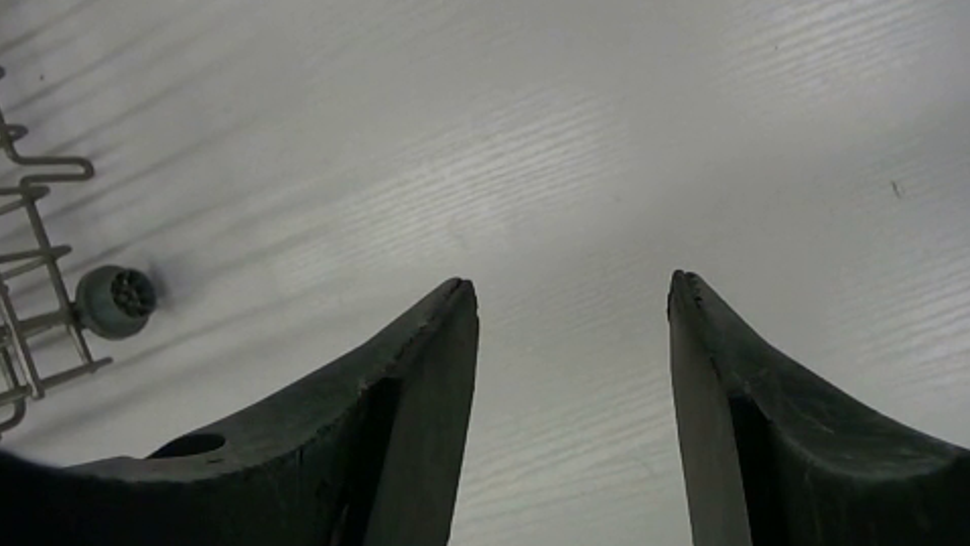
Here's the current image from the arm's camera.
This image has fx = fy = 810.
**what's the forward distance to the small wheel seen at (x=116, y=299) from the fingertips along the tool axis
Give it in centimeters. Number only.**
11.8

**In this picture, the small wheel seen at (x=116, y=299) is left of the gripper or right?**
left

